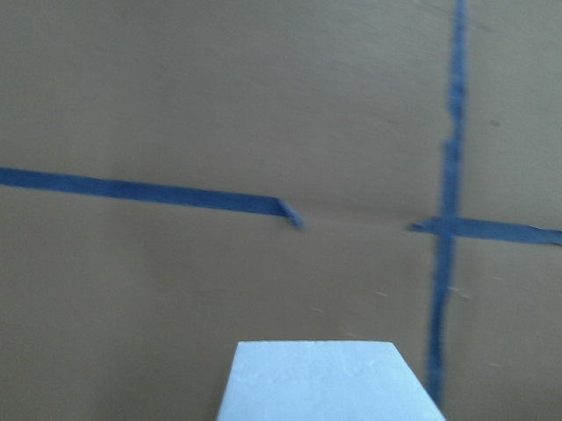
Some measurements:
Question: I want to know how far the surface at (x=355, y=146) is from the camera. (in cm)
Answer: approximately 21.9 cm

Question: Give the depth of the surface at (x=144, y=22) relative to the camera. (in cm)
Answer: approximately 22.0 cm

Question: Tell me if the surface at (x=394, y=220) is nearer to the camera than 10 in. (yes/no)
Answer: yes

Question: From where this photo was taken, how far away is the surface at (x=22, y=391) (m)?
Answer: approximately 0.223 m

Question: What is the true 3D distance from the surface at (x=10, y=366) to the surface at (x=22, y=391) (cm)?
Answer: approximately 1.5 cm

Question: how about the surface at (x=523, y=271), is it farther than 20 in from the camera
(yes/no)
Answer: no

